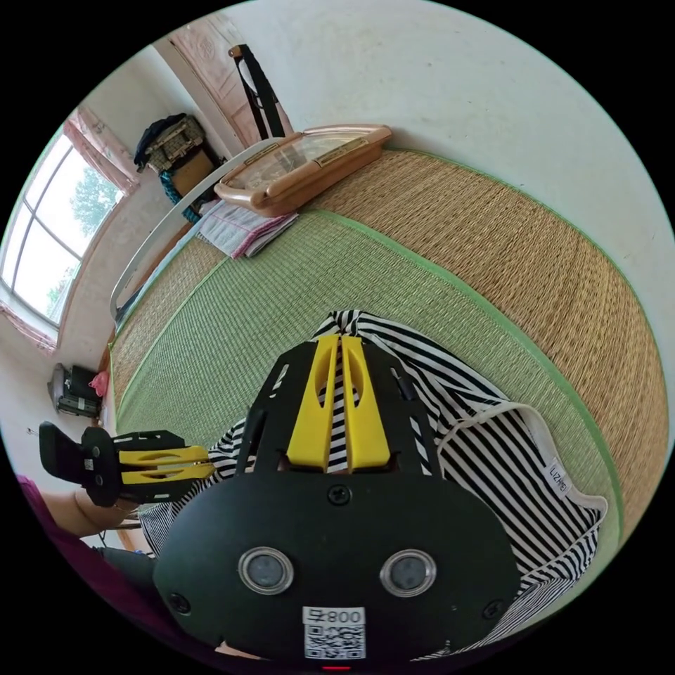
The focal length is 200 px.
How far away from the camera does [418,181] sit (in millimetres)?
318

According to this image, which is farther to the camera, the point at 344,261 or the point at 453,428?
the point at 344,261

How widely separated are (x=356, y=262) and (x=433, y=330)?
152mm

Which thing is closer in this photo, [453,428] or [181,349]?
[453,428]

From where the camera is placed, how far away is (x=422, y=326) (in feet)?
0.741

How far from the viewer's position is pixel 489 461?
0.152 metres

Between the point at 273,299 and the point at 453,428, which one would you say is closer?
the point at 453,428

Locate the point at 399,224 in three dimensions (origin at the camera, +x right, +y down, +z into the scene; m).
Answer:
(0.102, -0.200, 0.289)

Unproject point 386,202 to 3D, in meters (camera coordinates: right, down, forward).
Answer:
(0.090, -0.268, 0.315)

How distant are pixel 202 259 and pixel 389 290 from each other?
511 millimetres

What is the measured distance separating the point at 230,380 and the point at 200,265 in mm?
376

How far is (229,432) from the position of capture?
0.780 feet

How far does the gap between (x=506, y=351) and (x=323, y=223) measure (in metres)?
0.366

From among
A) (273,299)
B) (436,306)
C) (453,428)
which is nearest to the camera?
(453,428)

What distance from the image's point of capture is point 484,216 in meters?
0.247

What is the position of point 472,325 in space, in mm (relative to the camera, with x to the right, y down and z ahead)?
(161, -21, 207)

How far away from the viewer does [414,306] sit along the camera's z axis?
0.778 feet

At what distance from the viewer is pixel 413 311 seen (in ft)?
0.772

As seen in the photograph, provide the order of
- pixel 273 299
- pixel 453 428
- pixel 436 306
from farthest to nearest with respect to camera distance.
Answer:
pixel 273 299 → pixel 436 306 → pixel 453 428

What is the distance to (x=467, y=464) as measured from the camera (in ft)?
0.521

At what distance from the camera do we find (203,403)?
0.932 feet

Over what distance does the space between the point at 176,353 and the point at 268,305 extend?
26.4cm

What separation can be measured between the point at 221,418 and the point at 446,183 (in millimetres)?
614
